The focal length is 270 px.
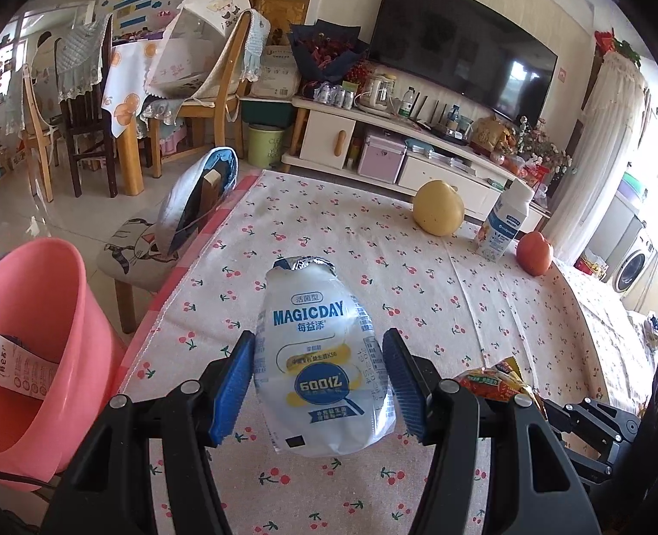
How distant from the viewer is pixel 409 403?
0.080m

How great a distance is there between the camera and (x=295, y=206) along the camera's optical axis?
35.0 centimetres

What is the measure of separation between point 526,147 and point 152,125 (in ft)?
7.436

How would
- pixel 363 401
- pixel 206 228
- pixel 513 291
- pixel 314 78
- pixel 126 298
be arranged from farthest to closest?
pixel 314 78, pixel 126 298, pixel 513 291, pixel 206 228, pixel 363 401

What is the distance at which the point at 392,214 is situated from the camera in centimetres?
39.5

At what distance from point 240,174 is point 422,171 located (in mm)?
1008

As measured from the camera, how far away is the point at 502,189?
1.305 metres

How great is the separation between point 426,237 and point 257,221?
239 millimetres

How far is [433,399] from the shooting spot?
0.072m

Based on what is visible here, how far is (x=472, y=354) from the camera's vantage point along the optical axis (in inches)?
8.90

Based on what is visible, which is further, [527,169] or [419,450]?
[527,169]

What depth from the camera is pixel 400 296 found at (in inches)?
10.46

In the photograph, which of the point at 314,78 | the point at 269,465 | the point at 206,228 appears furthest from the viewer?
the point at 314,78

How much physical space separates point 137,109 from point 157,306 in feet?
3.793

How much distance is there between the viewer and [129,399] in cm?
5.8

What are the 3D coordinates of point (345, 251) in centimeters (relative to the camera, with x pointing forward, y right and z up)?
(30.0, 1.9, 1.8)

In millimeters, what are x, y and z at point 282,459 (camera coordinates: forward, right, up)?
(132, -28, -120)

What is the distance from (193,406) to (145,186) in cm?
148.3

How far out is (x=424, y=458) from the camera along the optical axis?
145 millimetres

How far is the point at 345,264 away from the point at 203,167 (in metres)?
0.269

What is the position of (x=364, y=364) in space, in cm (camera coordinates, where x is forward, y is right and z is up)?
(10.5, 1.5, -4.1)

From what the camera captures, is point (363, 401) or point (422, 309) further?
point (422, 309)
